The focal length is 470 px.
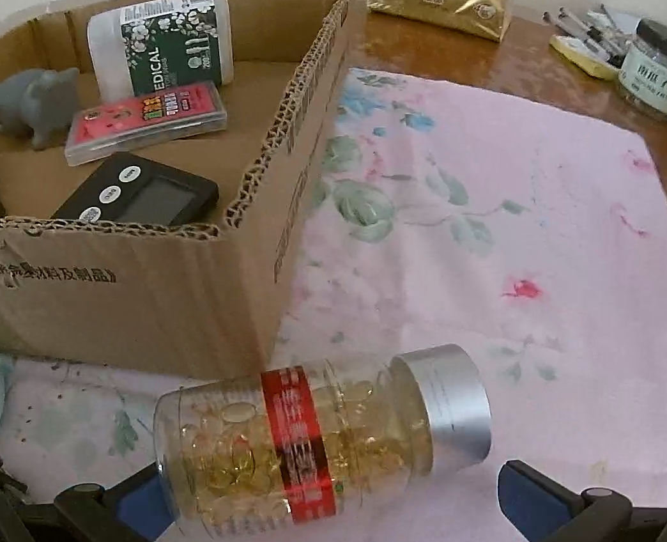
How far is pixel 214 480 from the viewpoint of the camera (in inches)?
4.26

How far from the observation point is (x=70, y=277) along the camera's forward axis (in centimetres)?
12.0

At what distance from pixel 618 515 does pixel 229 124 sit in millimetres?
246

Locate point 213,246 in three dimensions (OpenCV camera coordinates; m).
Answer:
(-0.027, -0.006, 0.106)

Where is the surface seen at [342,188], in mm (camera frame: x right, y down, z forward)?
(4, -41, 236)

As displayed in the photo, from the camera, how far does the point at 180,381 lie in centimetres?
16.4

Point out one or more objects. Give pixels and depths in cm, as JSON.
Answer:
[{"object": "open cardboard box", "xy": [248, 270], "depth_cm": 12.0}, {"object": "white-and-green bottle", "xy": [158, 43], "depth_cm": 23.8}, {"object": "lidded jar", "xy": [660, 69], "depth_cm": 30.2}, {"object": "pink card case", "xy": [146, 121], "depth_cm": 22.9}, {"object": "black digital timer", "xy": [139, 200], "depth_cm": 19.2}, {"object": "pink floral cloth", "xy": [523, 219], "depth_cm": 22.8}]

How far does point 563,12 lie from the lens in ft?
1.555

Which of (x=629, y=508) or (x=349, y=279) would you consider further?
(x=349, y=279)

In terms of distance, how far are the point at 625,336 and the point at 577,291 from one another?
0.102 ft

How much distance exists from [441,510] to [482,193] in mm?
162

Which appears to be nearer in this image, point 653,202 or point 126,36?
point 126,36

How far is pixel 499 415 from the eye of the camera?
6.30 inches

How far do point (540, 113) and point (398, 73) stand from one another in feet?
0.344

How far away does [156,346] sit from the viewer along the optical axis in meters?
0.144

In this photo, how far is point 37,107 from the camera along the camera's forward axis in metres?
0.219

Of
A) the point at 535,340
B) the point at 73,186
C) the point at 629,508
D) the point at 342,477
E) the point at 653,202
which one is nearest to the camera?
the point at 629,508

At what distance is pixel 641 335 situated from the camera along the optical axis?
18.5cm
